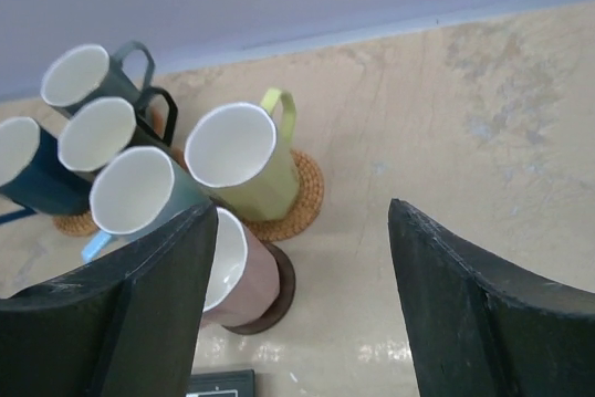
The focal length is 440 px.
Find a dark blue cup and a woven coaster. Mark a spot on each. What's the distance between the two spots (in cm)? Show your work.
Dark blue cup: at (16, 167), depth ≈ 43.7 cm
Woven coaster: at (303, 212), depth ≈ 44.5 cm
Gap across the image ≈ 29.5 cm
Depth gap = 44.5 - 43.7 = 0.8 cm
Total distance = √(gap across the image² + depth gap²) = √(29.5² + 0.8²) = 29.5 cm
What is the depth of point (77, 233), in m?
0.510
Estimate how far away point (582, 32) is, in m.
0.465
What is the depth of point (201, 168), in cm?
37.2
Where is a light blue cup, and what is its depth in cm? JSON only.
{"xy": [142, 189], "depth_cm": 39.4}
